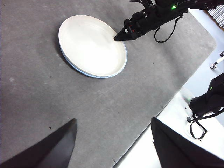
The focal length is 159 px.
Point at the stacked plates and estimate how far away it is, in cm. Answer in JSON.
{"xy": [91, 45], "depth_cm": 48.0}
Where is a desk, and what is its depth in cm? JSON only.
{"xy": [87, 105], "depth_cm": 39.6}
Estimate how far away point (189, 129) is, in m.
0.497
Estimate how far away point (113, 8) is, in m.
0.617
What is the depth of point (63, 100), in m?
0.375
